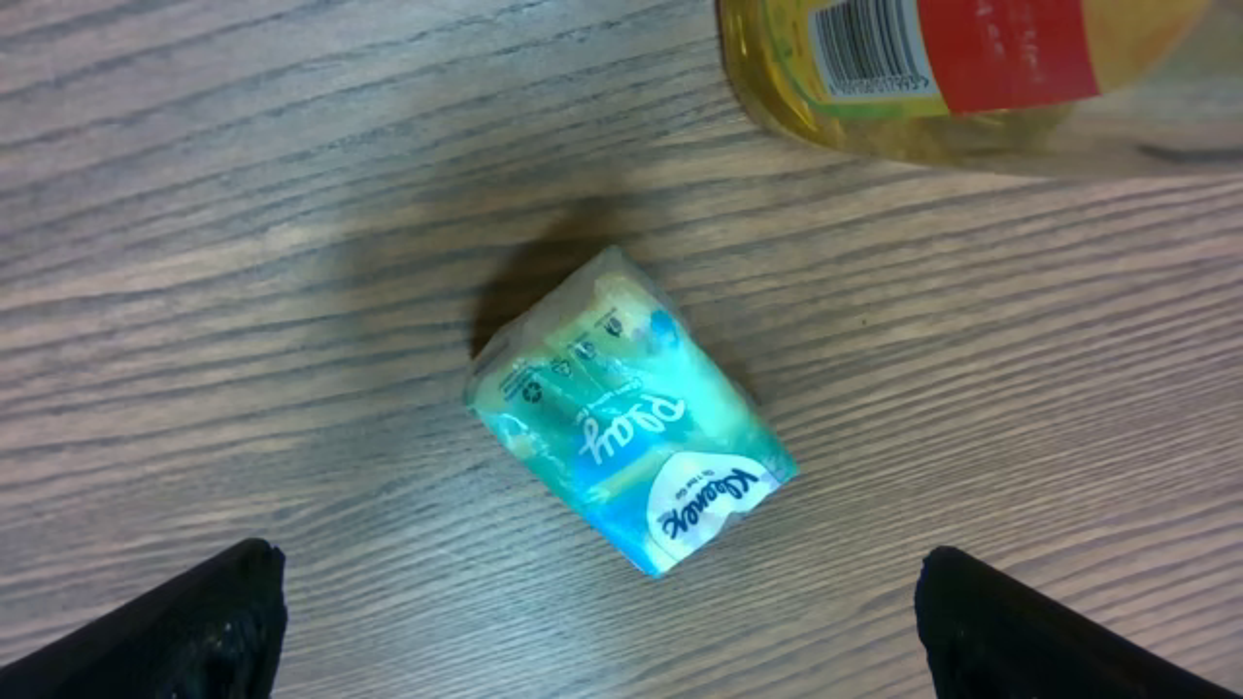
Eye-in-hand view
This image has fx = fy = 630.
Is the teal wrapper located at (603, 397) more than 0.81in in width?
yes
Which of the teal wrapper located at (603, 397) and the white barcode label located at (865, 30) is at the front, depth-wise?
white barcode label
